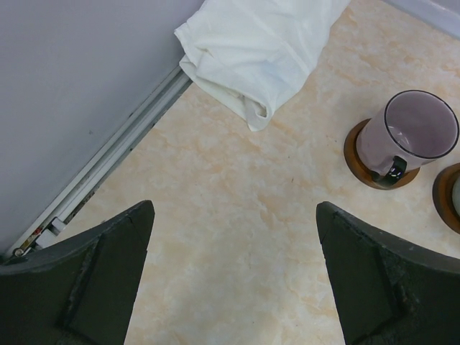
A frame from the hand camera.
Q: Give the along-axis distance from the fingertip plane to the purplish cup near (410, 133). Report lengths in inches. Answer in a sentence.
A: Looking down the gripper's axis, the fingertips are behind the purplish cup near (410, 133) by 8.4 in.
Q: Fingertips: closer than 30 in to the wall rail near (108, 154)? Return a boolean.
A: true
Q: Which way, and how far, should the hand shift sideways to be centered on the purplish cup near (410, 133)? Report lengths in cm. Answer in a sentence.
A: Compared with the fingertips, the purplish cup near (410, 133) sits off to the side by 24.3 cm to the right.
